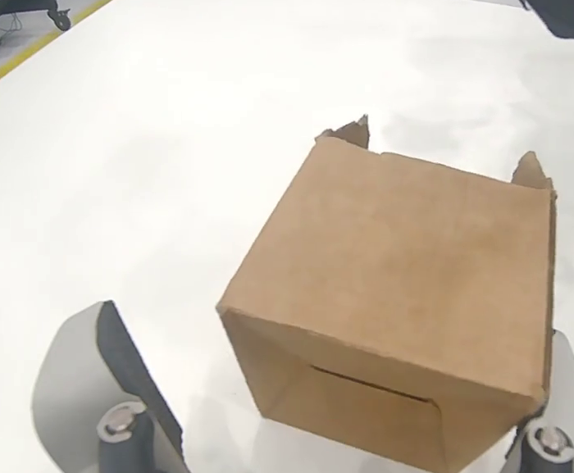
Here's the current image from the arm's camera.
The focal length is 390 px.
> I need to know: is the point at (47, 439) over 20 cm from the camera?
no
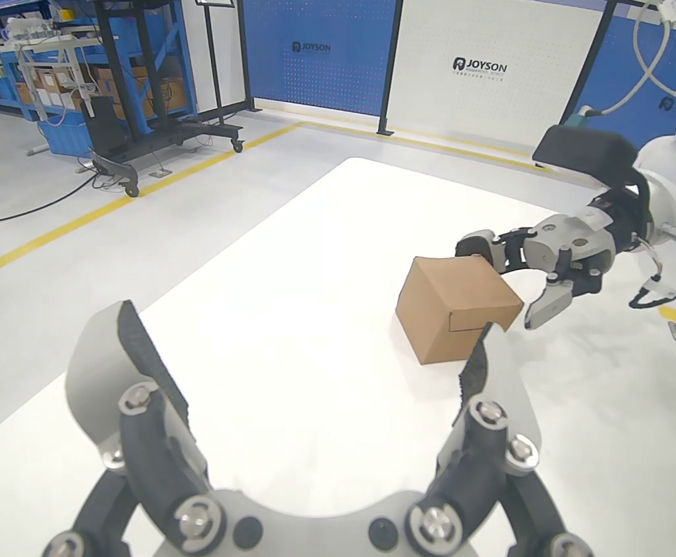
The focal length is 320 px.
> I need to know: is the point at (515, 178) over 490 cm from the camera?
no
